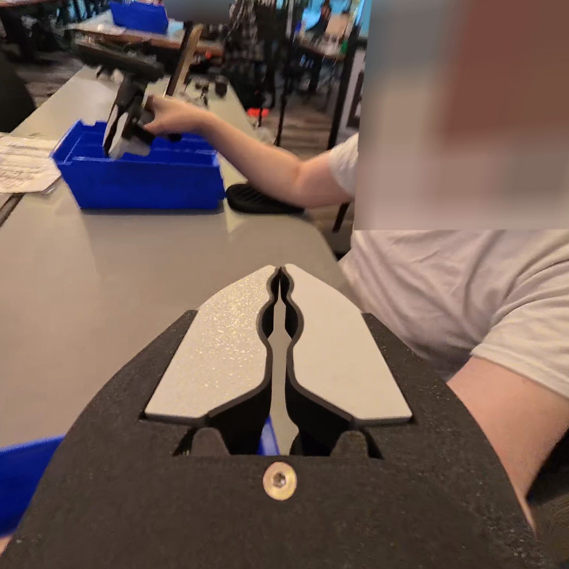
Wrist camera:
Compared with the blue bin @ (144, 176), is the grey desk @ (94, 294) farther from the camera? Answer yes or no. No.
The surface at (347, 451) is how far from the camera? 5.7 cm.
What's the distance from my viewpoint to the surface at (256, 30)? 200.6 cm.
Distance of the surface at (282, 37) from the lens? 208.0 cm.
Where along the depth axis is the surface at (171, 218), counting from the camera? 56.7 cm.
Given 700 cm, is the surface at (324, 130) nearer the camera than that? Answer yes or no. Yes.
